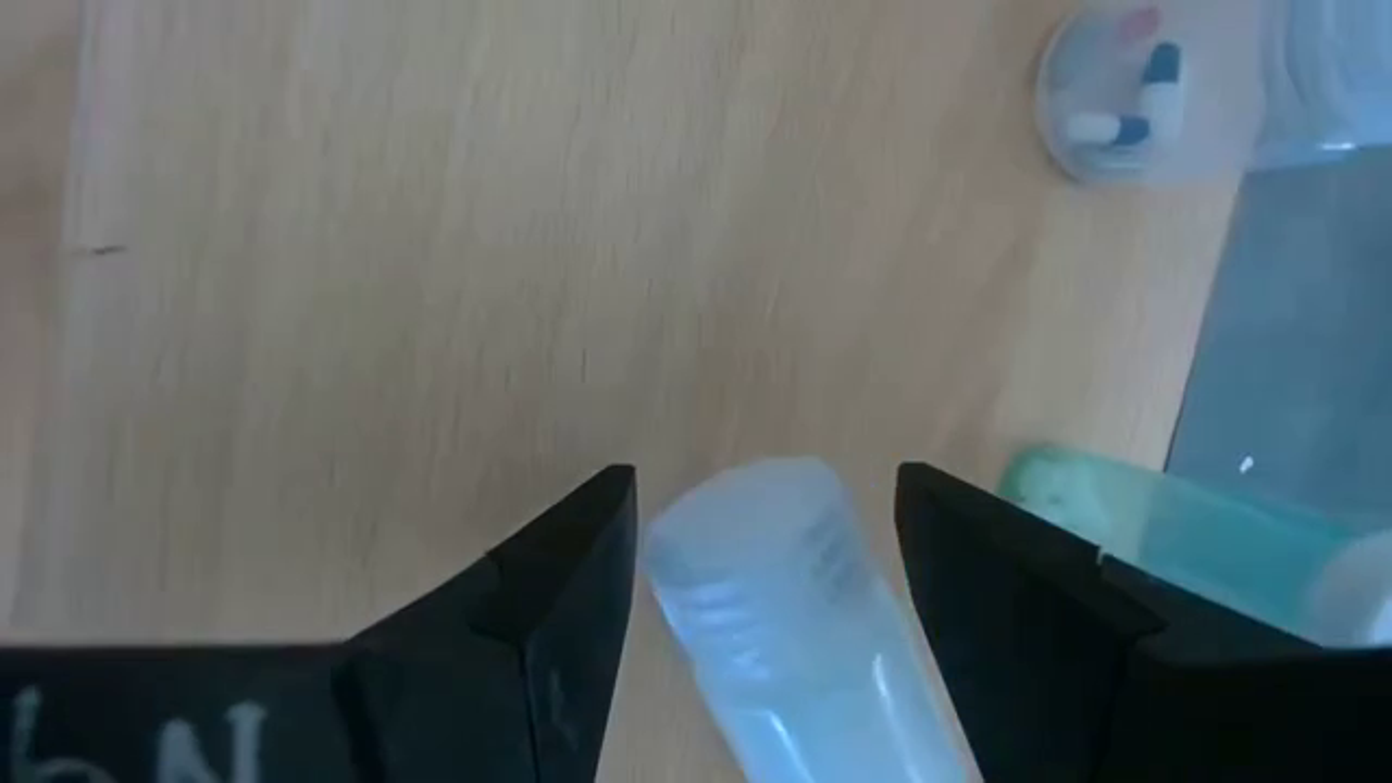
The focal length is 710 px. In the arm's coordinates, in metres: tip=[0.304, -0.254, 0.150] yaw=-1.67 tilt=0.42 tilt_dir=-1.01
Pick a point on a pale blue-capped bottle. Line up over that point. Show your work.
Pale blue-capped bottle: pixel (751, 570)
Spot straight below the gripper: (732, 491)
Error right in the image ≈ 0.003 m
Error up in the image ≈ -0.014 m
Image right, in the arm's axes = (cos(yaw), sin(yaw)) = (cos(-1.67), sin(-1.67)) = (-0.099, -0.995)
Image up, in the arm's axes = (-sin(yaw), cos(yaw)) = (0.995, -0.099)
Move = error right × image right + error up × image up = 0.003 × (-0.099, -0.995) + (-0.014) × (0.995, -0.099) = (-0.014, -0.002) m
Target = tip + move = (0.304, -0.254) + (-0.014, -0.002) = (0.290, -0.256) m
Length of the move = √((-0.014)² + (-0.002)²) = 0.014 m
Lined up before moving (within 0.02 m)? 0.014 < 0.02, so yes
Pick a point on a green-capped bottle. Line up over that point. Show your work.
Green-capped bottle: pixel (1132, 533)
Spot straight below the gripper: (732, 491)
Error right in the image ≈ 0.065 m
Error up in the image ≈ -0.008 m
Image right, in the arm's axes = (cos(yaw), sin(yaw)) = (cos(-1.67), sin(-1.67)) = (-0.099, -0.995)
Image up, in the arm's axes = (-sin(yaw), cos(yaw)) = (0.995, -0.099)
Move = error right × image right + error up × image up = 0.065 × (-0.099, -0.995) + (-0.008) × (0.995, -0.099) = (-0.014, -0.064) m
Target = tip + move = (0.304, -0.254) + (-0.014, -0.064) = (0.290, -0.318) m
Length of the move = √((-0.014)² + (-0.064)²) = 0.066 m
Lined up before moving (within 0.02 m)? 0.066 ≥ 0.02, so no
